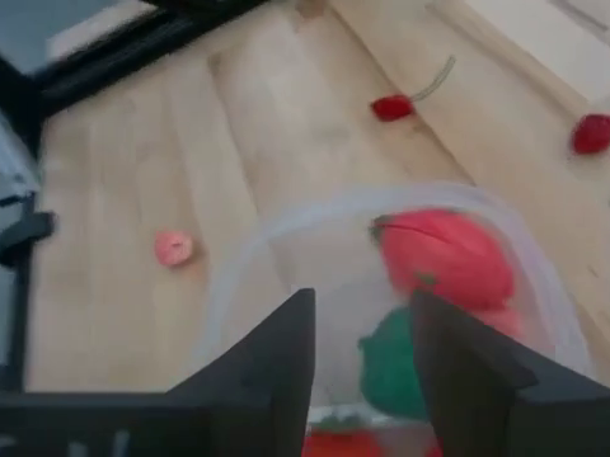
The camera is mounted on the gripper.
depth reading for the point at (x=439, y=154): 273 mm
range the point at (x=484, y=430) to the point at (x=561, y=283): 176 mm
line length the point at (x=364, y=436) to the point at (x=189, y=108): 323 mm
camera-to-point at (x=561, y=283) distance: 206 mm
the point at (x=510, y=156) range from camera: 254 mm
